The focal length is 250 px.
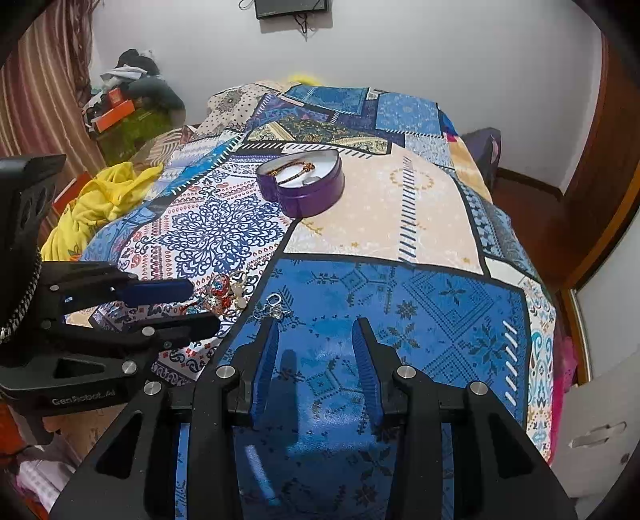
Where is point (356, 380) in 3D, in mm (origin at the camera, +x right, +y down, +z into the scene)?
(24, 63, 123)

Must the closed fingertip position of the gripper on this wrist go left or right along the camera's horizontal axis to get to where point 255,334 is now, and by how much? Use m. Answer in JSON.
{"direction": "left", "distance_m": 0.038}

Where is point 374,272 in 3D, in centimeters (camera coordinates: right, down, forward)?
(4.4, 0.6, 17.2)

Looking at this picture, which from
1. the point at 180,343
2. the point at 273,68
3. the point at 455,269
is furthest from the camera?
the point at 273,68

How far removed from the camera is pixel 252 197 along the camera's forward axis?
0.955 ft

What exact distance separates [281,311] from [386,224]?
119 millimetres

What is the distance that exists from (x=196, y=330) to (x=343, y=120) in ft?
2.261

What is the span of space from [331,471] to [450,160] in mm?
634

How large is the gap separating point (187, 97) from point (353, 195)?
1.805m

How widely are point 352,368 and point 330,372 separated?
0.012 meters

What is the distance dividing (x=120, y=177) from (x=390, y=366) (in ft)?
2.725

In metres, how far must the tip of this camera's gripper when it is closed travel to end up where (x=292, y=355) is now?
0.025

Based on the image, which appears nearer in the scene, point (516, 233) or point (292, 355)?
point (292, 355)

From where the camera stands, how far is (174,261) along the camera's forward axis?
205mm

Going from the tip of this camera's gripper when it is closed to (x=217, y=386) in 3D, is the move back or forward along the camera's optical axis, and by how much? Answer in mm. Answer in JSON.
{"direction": "back", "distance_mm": 61}

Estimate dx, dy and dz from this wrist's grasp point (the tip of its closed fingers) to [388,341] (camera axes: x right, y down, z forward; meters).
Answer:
(0.044, 0.008, 0.006)

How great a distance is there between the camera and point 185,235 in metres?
0.238

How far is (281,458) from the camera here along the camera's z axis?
93 millimetres

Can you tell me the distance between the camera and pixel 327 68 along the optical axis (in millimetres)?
1091

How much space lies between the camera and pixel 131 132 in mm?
1109

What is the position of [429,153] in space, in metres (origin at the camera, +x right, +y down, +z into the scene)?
(0.291, -0.277, 0.520)

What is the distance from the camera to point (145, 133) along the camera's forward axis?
3.998 feet

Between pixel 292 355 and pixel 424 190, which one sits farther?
pixel 424 190

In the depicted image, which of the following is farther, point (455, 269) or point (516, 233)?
point (516, 233)

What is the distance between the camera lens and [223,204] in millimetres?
286

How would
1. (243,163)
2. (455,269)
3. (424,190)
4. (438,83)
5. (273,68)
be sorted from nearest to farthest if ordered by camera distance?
(455,269), (424,190), (243,163), (438,83), (273,68)

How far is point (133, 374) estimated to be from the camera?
0.073m
